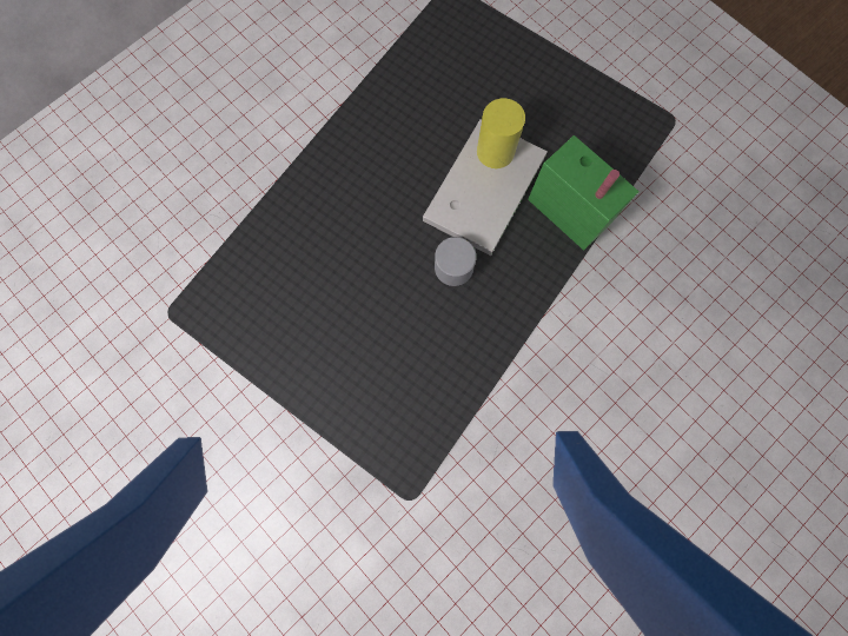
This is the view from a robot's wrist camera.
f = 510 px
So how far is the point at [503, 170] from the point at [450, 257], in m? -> 0.103
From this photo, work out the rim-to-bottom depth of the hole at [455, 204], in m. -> 0.003
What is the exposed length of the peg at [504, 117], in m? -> 0.051
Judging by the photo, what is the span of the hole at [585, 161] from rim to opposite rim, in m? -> 0.009
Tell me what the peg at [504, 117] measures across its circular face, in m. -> 0.034
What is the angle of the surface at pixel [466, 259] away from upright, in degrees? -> 89
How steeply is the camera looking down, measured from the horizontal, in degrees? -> 77
